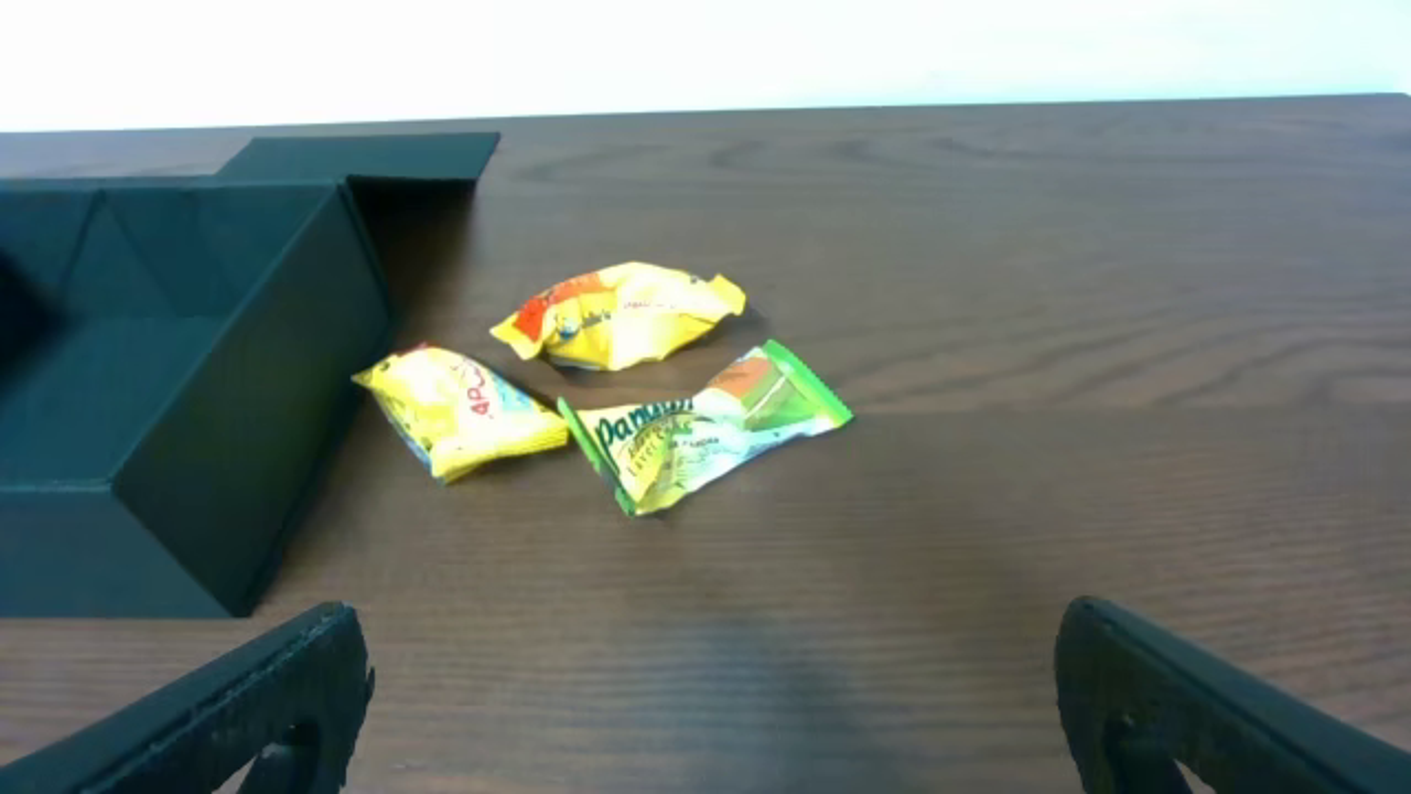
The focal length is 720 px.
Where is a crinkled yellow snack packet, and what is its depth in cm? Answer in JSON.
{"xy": [609, 320], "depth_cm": 34.0}
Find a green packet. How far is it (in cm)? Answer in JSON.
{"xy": [658, 444], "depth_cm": 27.9}
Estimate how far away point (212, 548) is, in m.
0.244
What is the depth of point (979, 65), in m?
0.561
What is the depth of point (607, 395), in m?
0.338
